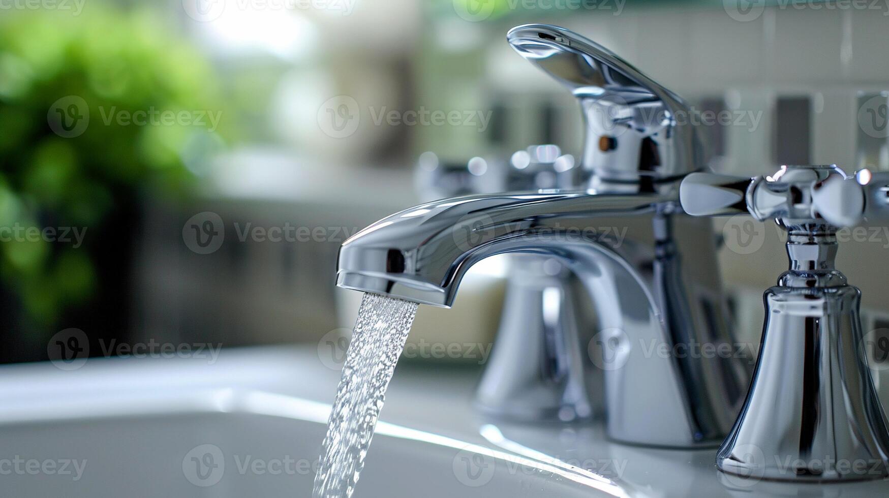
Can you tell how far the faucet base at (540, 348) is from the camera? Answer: 54.6 cm.
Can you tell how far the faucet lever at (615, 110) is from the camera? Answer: 48.5 cm.
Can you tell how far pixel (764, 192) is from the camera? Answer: 43.4 cm.
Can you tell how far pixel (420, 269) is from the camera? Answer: 42.8 cm.
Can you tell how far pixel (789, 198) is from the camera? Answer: 43.0 cm.
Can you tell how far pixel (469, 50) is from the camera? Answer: 75.2 cm.
